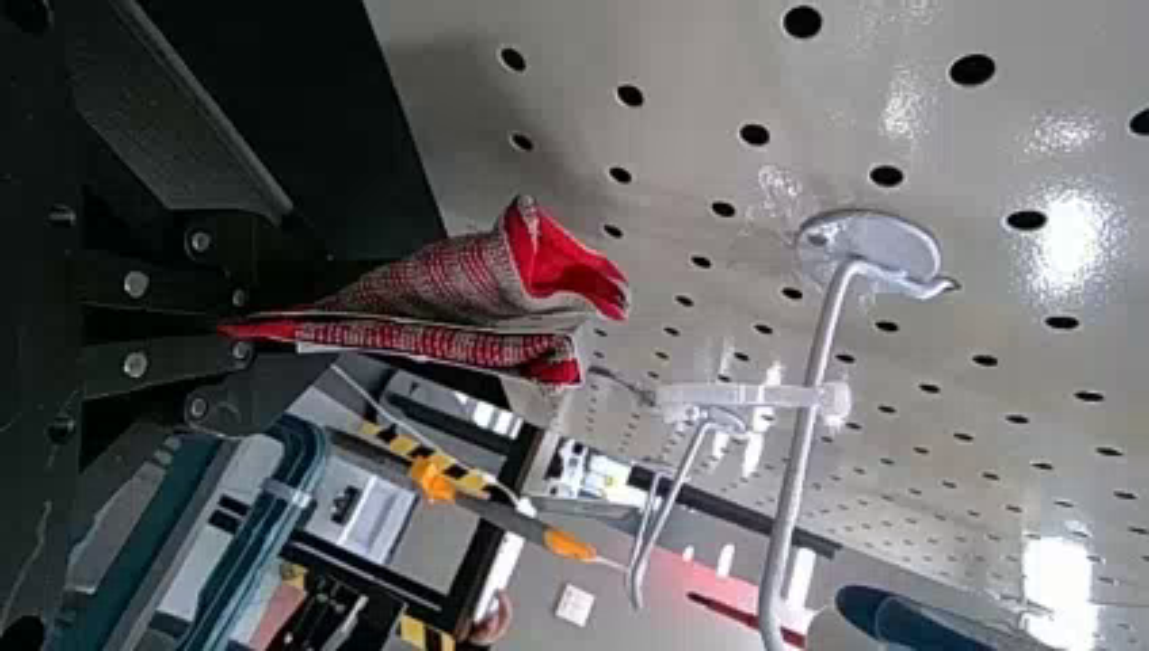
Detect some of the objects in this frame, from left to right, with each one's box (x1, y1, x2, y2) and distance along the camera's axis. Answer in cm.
1. white cable tie: [263, 477, 314, 510], 20.3 cm
2. white pegboard: [366, 0, 1149, 648], 14.1 cm
3. white metal hook: [759, 212, 959, 651], 14.2 cm

